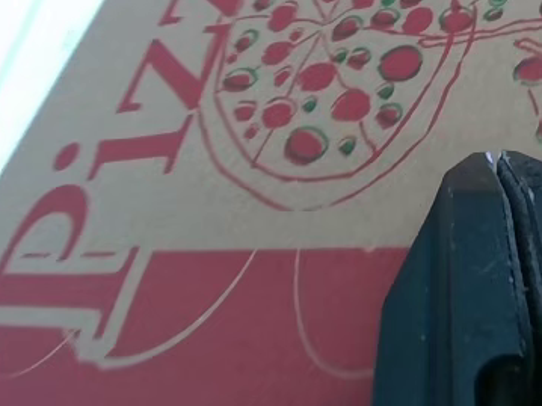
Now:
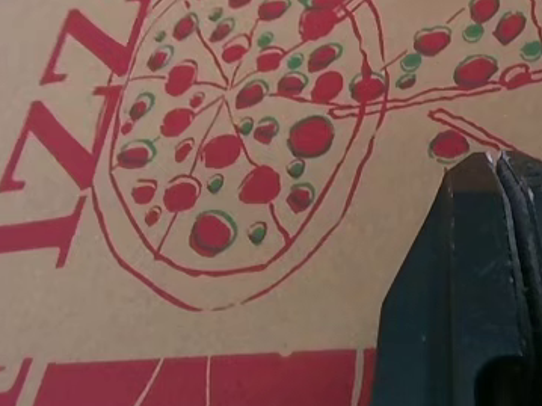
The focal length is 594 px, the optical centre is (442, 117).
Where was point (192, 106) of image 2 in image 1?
[291, 39]
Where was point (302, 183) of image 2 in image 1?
[391, 103]
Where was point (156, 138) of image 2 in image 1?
[257, 66]
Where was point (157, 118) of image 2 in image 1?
[260, 50]
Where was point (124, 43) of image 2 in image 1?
out of view
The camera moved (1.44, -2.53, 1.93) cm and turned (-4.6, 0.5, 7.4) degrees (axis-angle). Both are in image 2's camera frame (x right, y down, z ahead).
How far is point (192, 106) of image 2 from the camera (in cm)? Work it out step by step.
Match in image 1: (291, 39)
Lens distortion: small
With the camera's turn undone = (291, 39) rotated by (4.6, -0.5, -7.4) degrees = (272, 11)
Disparity in y = 11 - 106 = -95 px
Pixels from centre = 11 - 117 = -106 px
Depth = (focal length * move down - pixels from centre * move ahead) / disparity = (594 * (-2.53) - (-106) * 1.93) / (-95) = (-1502.82 - (-204.58)) / (-95) = -1298.24 / (-95) = 13.7 cm
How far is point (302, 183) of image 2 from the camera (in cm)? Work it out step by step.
Match in image 1: (391, 103)
Lens distortion: small
With the camera's turn undone = (391, 103) rotated by (4.6, -0.5, -7.4) degrees = (381, 62)
Disparity in y = 62 - 183 = -121 px
Pixels from centre = 62 - 117 = -55 px
Depth = (focal length * move down - pixels from centre * move ahead) / disparity = (594 * (-2.53) - (-55) * 1.93) / (-121) = (-1502.82 - (-106.15)) / (-121) = -1396.67 / (-121) = 11.5 cm
